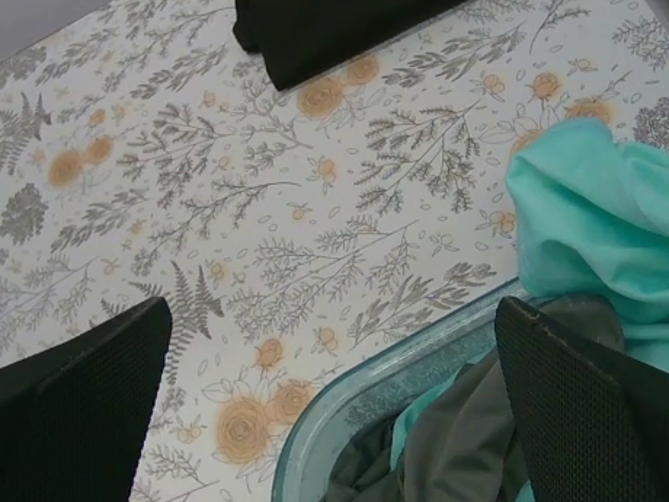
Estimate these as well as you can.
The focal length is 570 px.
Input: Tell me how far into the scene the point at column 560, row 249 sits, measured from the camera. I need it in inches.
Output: Somewhere near 10.7 in.
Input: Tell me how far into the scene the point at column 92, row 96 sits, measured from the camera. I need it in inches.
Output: Somewhere near 22.0 in.
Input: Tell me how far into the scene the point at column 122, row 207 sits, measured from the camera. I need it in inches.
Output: Somewhere near 19.8 in.
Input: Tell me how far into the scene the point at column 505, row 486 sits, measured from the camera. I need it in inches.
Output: Somewhere near 10.6 in.
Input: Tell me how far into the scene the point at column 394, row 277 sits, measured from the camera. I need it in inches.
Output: Somewhere near 15.6 in.
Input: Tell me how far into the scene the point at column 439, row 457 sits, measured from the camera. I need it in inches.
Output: Somewhere near 10.9 in.
